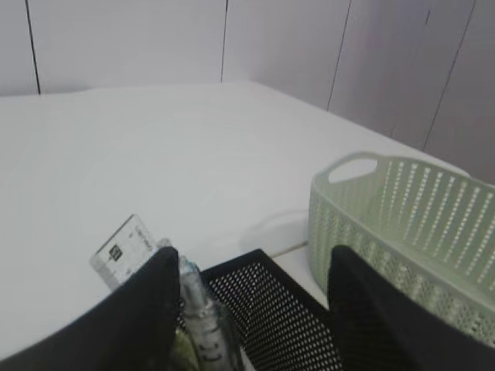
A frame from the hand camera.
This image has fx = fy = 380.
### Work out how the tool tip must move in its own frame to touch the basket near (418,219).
16.4 cm to the right, then 10.6 cm down, then 23.4 cm forward

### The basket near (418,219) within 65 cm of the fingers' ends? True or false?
true

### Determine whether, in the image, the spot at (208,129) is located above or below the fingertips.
above

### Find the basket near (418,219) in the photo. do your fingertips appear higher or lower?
lower

